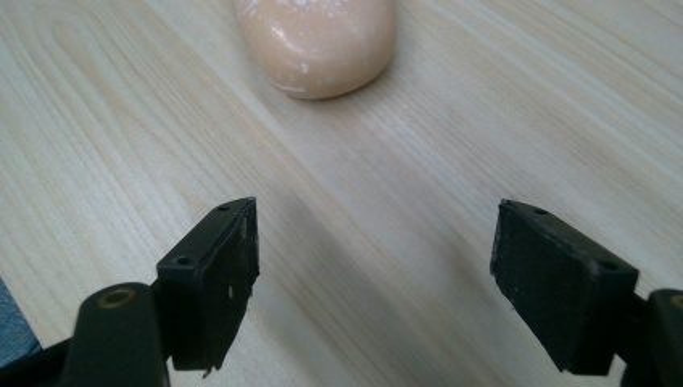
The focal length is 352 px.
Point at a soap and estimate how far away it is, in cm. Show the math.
Location: (317, 41)
Edges: (248, 50), (393, 50)
Span in pixels = 393 - 248 = 145 px
Actual span ~ 5.1 cm
Distance from the camera = focal length * actual span / span in pixels = 352 * 5.1 / 145 = 12.4 cm
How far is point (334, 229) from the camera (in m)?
0.12
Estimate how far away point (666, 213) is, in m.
0.12
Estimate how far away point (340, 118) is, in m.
0.13
